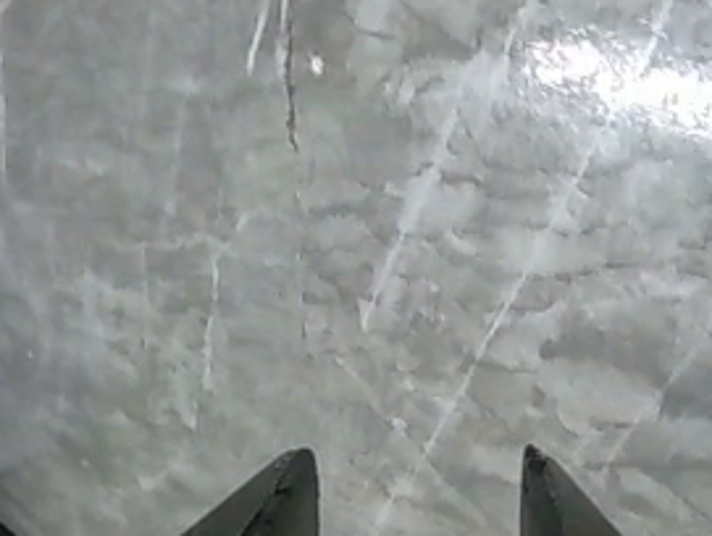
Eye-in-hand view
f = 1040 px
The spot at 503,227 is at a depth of 0.201 meters.
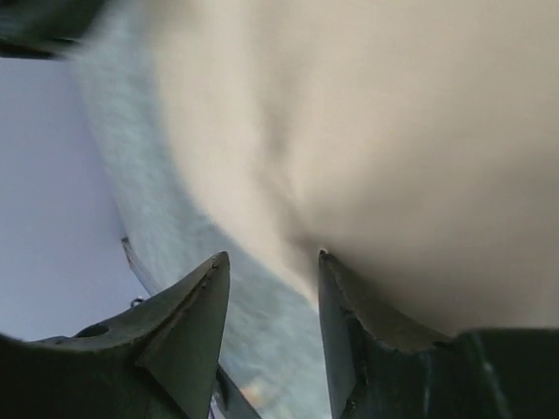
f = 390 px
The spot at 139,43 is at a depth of 0.306 meters.
